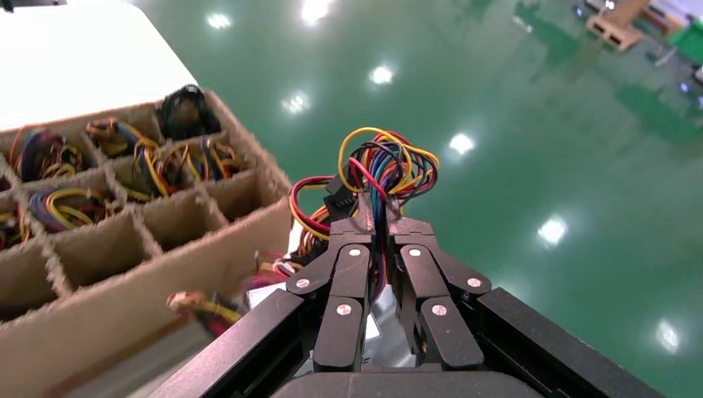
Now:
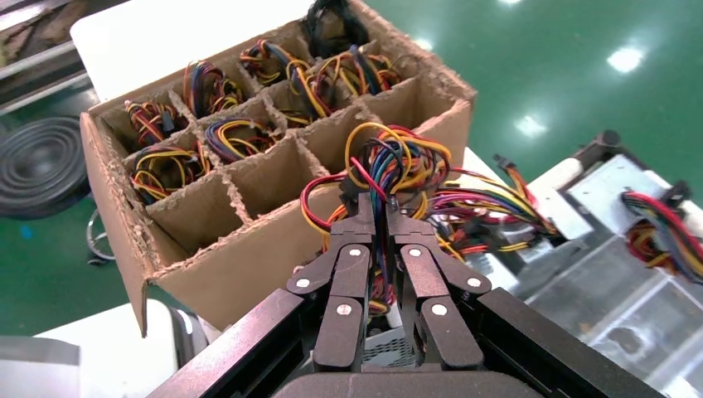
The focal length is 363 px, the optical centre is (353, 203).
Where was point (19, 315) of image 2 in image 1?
out of view
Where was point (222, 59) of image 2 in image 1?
[65, 126]
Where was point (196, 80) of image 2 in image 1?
[31, 143]
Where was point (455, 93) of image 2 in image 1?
[282, 191]
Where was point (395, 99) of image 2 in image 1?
[233, 188]
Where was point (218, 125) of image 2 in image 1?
[48, 192]
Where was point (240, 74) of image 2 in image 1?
[84, 143]
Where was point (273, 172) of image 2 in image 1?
[103, 243]
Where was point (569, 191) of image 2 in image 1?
hidden
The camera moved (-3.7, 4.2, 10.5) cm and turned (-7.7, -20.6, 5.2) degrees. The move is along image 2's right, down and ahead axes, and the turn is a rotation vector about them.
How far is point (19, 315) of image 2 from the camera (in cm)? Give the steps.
Same point in image 1: out of view, so can't triangulate
Estimated depth ≈ 131.9 cm
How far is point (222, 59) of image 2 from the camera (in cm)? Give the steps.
Same point in image 1: (65, 126)
Lens distortion: small
With the camera's turn undone = (65, 126) rotated by (7.7, 20.6, -5.2) degrees = (225, 110)
Disparity in y = 110 − 59 = 51 px
Pixels from centre = 110 − 203 = -93 px
Depth = (focal length × move down − pixels from centre × move ahead) ÷ disparity = (363 × 4.2 − (-93) × 10.5) ÷ 51 = (1524.6 − (-976.5)) ÷ 51 = 2501.1 ÷ 51 = 49.0 cm
